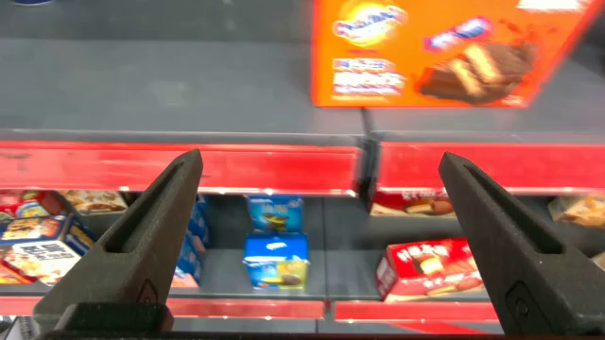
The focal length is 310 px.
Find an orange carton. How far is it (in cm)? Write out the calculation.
Location: (430, 52)
Edge pixels: (313, 53), (566, 53)
Apparent size = 566 - 313 = 253 px
Actual size ~ 18.1 cm
Distance from the camera = focal length * actual size / apparent size = 310 * 18.1 / 253 = 22.2 cm
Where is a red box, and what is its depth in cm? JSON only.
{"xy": [430, 266], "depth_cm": 48.8}
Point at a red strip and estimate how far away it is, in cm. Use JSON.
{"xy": [236, 161], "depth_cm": 24.0}
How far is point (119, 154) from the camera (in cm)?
23.8
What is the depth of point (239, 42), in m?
0.332
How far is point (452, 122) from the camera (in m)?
0.246
